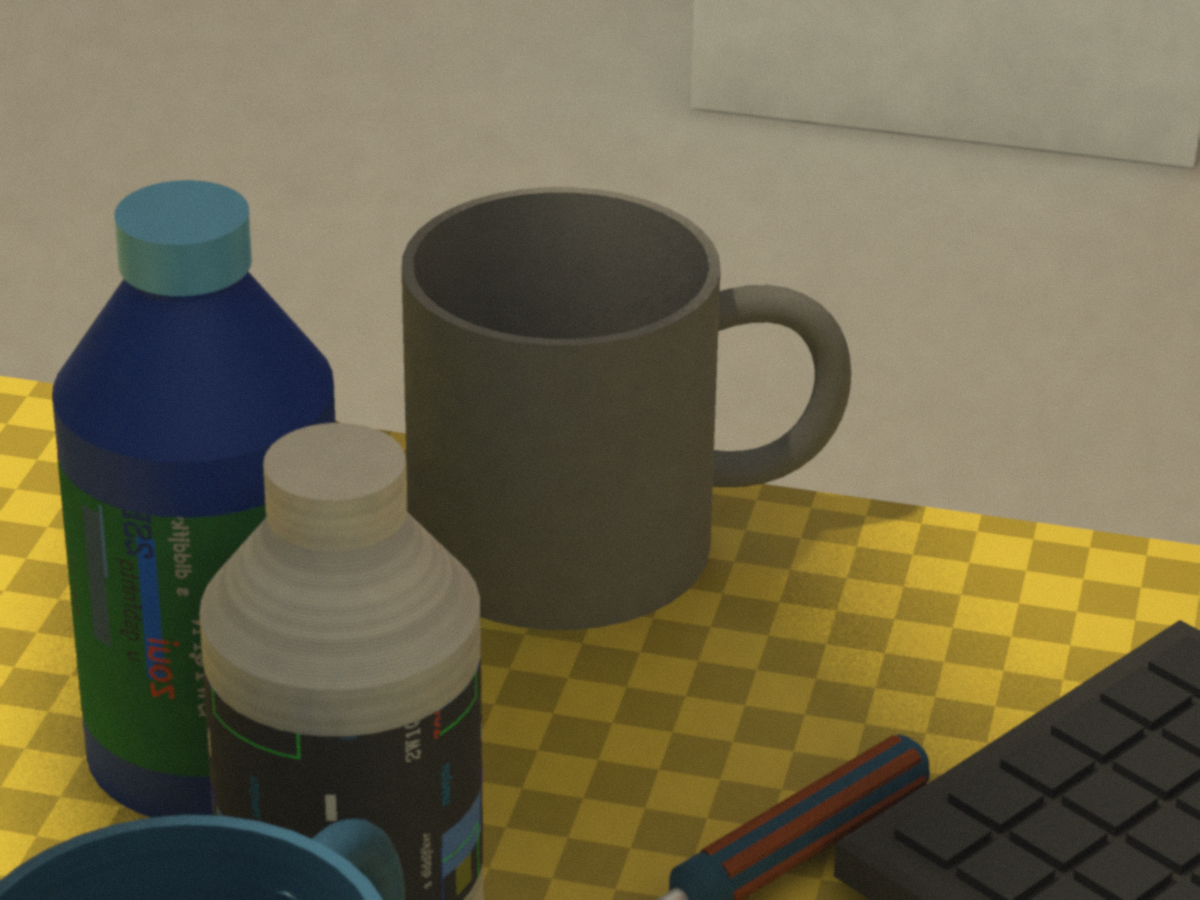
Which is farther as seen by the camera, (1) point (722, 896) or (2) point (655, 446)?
(2) point (655, 446)

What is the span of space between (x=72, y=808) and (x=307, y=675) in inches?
4.96

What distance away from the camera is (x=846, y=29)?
2361 millimetres

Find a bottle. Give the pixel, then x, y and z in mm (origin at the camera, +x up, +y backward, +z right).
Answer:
[169,475], at (-6, -722, -96)

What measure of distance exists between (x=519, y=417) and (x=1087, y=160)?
1616mm

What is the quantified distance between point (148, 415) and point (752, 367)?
4.640 feet

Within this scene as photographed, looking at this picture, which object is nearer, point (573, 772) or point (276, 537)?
point (276, 537)

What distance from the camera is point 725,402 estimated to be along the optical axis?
6.835 feet

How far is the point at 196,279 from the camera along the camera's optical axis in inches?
28.16

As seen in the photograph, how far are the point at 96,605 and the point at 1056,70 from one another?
5.500 ft

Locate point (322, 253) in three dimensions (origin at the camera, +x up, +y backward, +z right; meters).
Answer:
(0.136, -2.241, -0.192)

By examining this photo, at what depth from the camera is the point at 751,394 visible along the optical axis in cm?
209.2

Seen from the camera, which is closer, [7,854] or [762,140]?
[7,854]

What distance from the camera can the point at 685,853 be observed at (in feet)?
2.53

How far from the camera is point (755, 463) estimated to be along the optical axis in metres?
0.87

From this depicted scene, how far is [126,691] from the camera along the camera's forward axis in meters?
0.76

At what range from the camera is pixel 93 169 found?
234.0 centimetres

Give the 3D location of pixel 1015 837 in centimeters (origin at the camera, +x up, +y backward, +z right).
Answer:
(-9.0, -75.2, 9.6)
